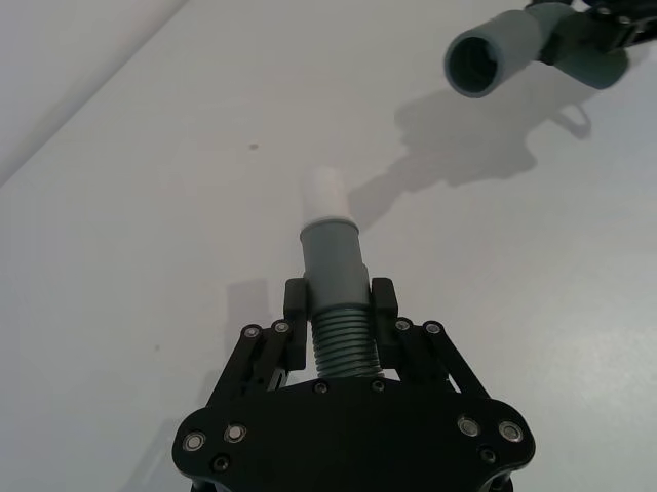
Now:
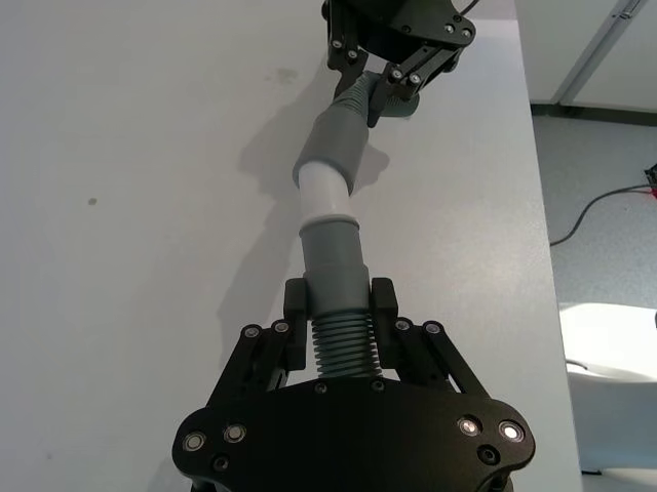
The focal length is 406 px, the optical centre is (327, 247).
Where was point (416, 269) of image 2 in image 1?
[556, 303]
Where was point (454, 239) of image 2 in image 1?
[610, 285]
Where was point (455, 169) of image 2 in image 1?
[631, 212]
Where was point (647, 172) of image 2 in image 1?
out of view
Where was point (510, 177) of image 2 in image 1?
out of view
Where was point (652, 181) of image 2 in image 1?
out of view
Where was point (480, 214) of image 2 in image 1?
[652, 268]
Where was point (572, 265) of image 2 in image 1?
out of view
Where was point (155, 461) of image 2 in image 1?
hidden
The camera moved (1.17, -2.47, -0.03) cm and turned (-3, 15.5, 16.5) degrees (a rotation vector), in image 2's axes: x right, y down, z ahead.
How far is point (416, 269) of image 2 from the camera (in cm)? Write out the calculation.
In image 1: (556, 303)
Lens distortion: small
With the camera's turn undone = (556, 303) rotated by (3, -15.5, -16.5) degrees = (431, 232)
Shift in y = 232 − 269 = -37 px
Pixels from centre = 232 − 247 = -15 px
Depth = (focal length × move down − pixels from centre × move ahead) / shift = (406 × (-2.47) − (-15) × (-0.03)) / (-37) = (-1002.82 − 0.45) / (-37) = -1003.27 / (-37) = 27.1 cm
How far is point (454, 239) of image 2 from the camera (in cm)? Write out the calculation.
In image 1: (610, 285)
Lens distortion: small
With the camera's turn undone = (610, 285) rotated by (3, -15.5, -16.5) degrees = (468, 203)
Shift in y = 203 − 239 = -36 px
Pixels from centre = 203 − 247 = -44 px
Depth = (focal length × move down − pixels from centre × move ahead) / shift = (406 × (-2.47) − (-44) × (-0.03)) / (-36) = (-1002.82 − 1.32) / (-36) = -1004.14 / (-36) = 27.9 cm
